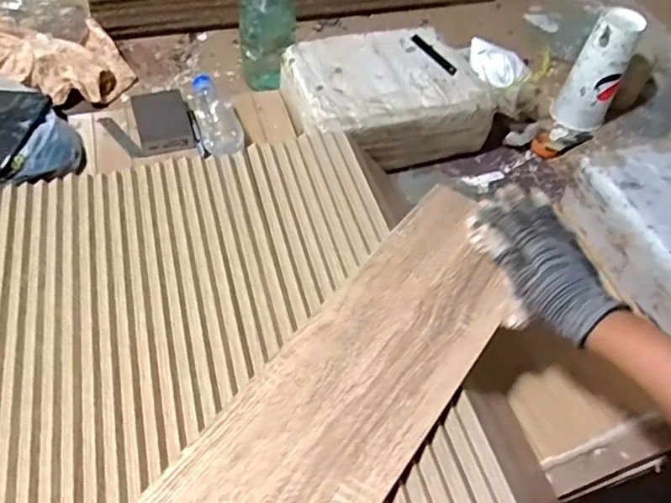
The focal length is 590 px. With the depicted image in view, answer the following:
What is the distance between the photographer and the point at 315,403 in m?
0.461

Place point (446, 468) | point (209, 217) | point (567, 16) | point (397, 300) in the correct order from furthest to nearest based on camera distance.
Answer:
point (567, 16) → point (209, 217) → point (397, 300) → point (446, 468)

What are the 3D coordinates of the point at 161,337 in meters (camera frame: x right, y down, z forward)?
(-0.150, 0.075, 0.510)

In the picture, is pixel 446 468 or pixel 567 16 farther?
pixel 567 16

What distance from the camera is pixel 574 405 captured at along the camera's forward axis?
0.624 metres

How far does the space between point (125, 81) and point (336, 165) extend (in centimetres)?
43.9

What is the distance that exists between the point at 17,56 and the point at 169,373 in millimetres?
656

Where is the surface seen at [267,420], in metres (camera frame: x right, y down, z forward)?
(-0.051, 0.127, 0.445)

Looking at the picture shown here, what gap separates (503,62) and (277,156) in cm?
39.4

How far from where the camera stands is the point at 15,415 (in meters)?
0.454

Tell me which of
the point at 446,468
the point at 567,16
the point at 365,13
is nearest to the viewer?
the point at 446,468

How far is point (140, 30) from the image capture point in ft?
3.266

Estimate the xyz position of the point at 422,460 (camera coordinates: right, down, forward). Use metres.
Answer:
(0.067, 0.160, 0.451)

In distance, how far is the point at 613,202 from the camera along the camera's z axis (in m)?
0.707

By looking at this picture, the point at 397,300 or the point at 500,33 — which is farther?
the point at 500,33

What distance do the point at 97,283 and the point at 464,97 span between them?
1.786 ft

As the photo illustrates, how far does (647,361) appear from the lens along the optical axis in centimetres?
45.0

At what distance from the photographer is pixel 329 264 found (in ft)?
1.919

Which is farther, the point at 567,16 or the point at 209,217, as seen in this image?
the point at 567,16

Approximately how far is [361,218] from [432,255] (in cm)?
9.7

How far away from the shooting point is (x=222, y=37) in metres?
1.003

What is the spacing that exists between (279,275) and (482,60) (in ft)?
1.642

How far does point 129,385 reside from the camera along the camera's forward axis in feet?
1.570
